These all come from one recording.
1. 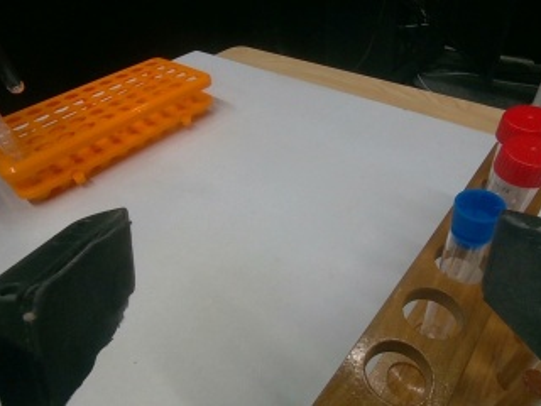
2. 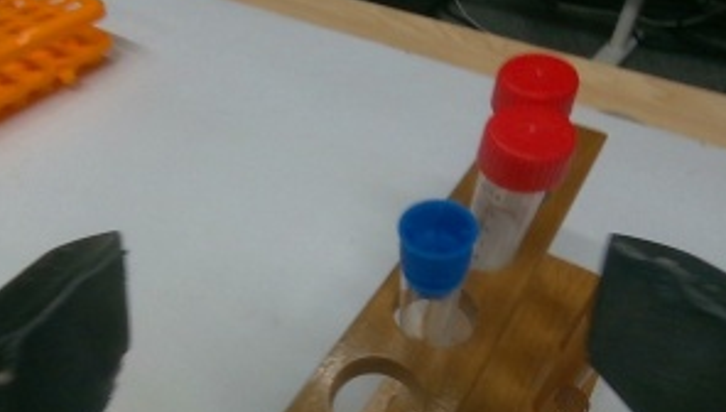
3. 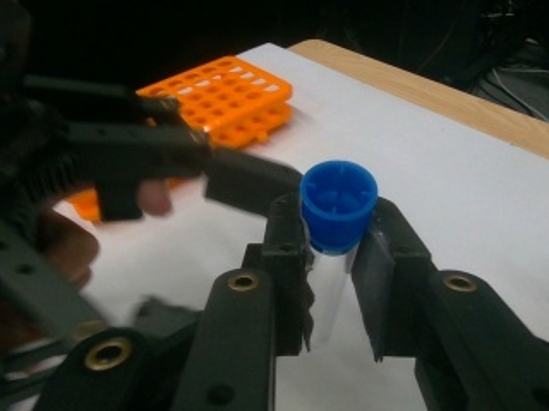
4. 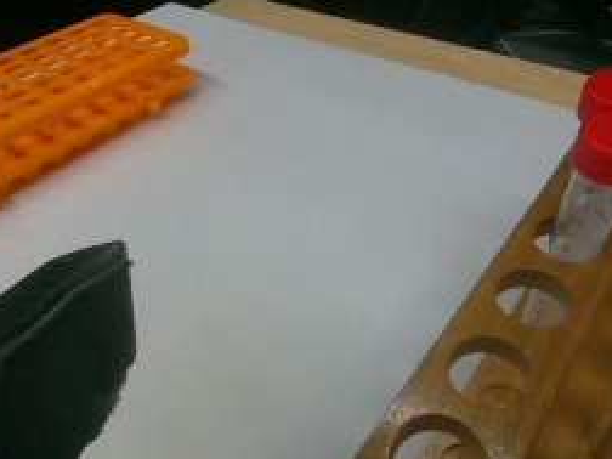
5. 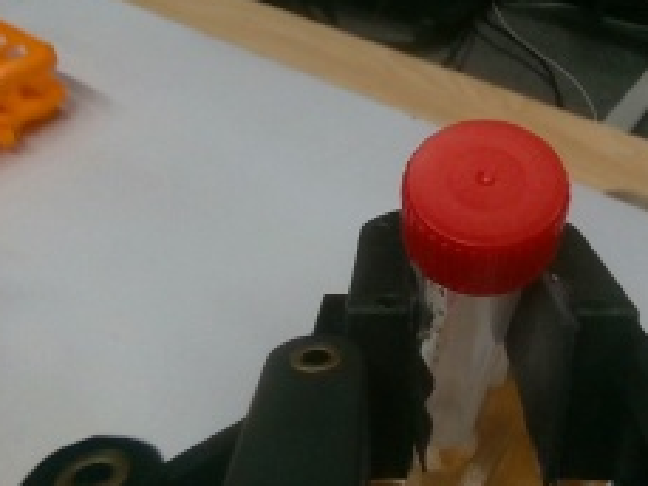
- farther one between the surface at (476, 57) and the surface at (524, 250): the surface at (476, 57)
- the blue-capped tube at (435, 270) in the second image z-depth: 11.3 cm
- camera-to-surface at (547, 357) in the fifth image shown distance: 7.8 cm
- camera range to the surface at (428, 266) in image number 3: 7.2 cm
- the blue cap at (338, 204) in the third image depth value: 7.4 cm
